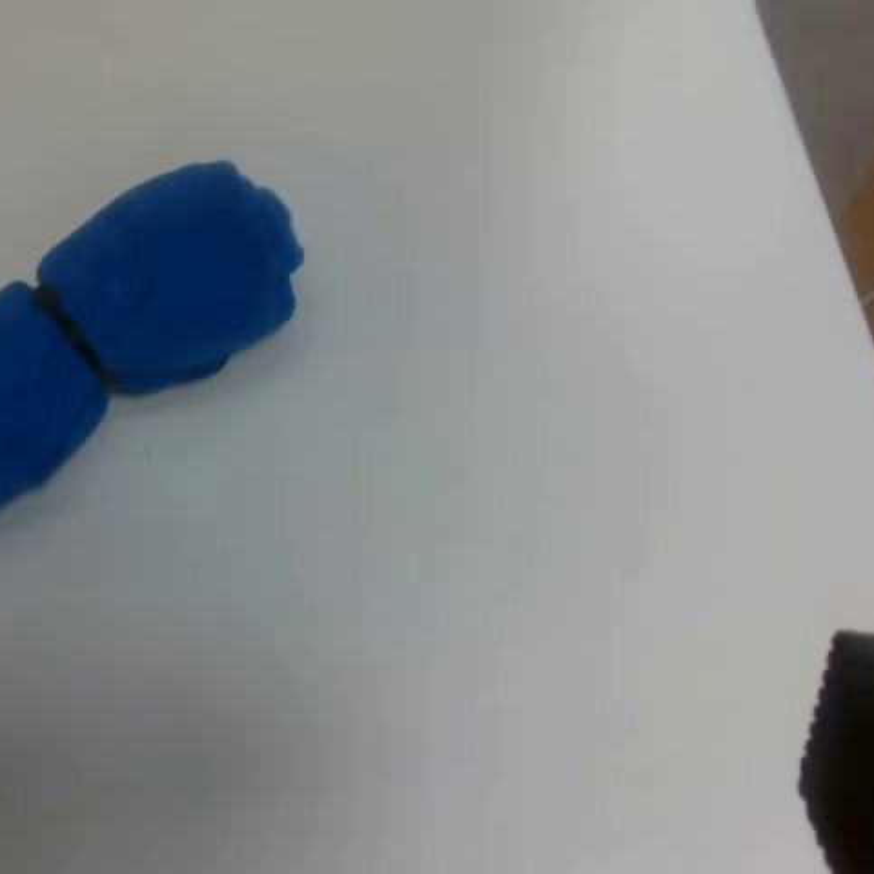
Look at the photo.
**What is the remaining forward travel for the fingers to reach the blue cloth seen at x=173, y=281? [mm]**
267 millimeters

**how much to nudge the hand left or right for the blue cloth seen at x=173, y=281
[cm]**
5.6 centimeters left

